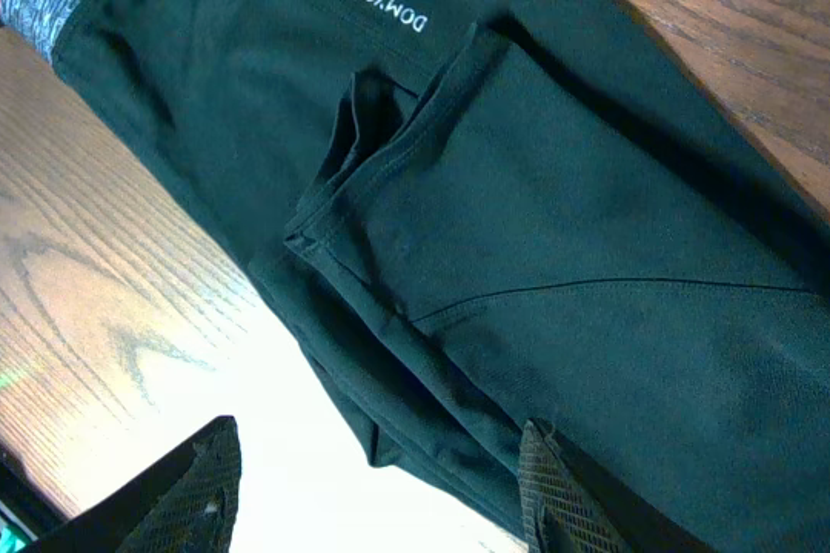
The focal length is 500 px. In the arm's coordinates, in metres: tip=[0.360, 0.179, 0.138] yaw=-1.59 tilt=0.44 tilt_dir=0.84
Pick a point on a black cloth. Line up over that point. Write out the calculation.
Black cloth: at (520, 240)
Going straight down, the gripper lands at: (484, 310)
Gap right in the picture ~ 0.014 m
Gap up in the picture ~ 0.031 m
Picture right, in the arm's axes = (cos(yaw), sin(yaw)) = (cos(-1.59), sin(-1.59)) = (-0.019, -1.000)
Picture up, in the arm's axes = (-sin(yaw), cos(yaw)) = (1.000, -0.019)
Move = gap right * picture right + gap up * picture up = 0.014 * (-0.019, -1.000) + 0.031 * (1.000, -0.019) = (0.031, -0.015) m
Target = tip + move = (0.360, 0.179) + (0.031, -0.015) = (0.391, 0.164) m
Distance to move = sqrt(0.031**2 + (-0.015)**2) = 0.034 m
Already lined up (within 0.02 m)? 0.034 >= 0.02, so no
